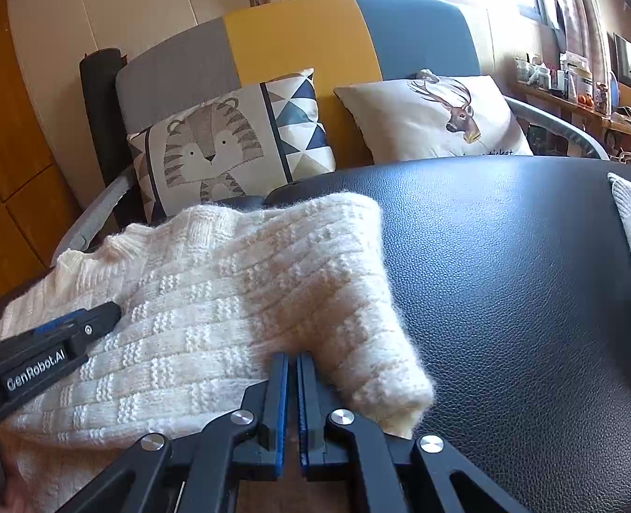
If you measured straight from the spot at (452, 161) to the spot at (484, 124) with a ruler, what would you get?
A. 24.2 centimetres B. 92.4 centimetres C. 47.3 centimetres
C
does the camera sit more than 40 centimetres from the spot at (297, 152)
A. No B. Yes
B
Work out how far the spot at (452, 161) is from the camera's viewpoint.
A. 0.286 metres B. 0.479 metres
A
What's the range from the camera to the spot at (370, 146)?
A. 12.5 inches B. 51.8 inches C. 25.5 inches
C
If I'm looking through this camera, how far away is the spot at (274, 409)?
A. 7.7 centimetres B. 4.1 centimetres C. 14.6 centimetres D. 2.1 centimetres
A
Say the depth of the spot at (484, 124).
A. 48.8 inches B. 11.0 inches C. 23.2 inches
C
